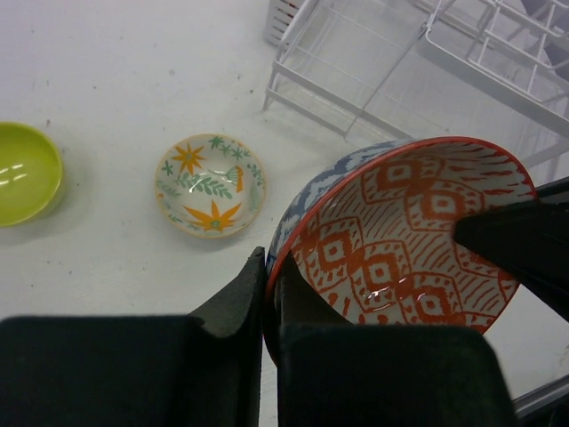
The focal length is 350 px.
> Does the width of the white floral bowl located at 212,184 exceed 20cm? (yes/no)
no
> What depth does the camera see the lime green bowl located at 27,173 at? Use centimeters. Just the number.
38.0
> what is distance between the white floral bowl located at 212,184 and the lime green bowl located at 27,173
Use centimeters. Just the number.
20.2
